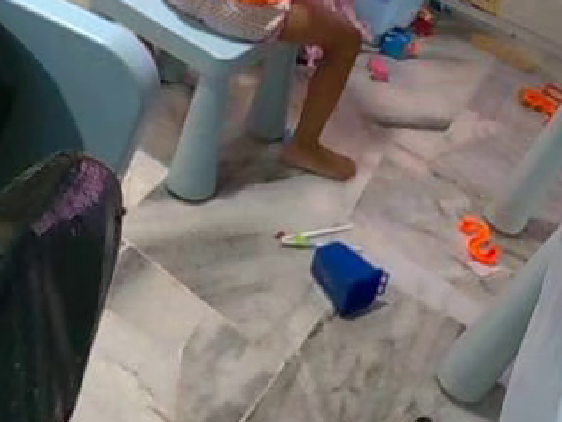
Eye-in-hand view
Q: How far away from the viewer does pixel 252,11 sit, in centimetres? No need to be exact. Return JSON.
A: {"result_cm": 110}
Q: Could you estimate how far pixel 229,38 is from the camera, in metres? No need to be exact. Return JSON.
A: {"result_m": 1.12}
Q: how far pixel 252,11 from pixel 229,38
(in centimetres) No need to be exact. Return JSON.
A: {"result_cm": 6}
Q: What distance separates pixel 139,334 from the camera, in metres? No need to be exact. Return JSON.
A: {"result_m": 1.04}
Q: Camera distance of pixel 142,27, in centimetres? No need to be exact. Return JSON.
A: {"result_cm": 112}
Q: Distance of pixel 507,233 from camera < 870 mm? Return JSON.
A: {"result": false}
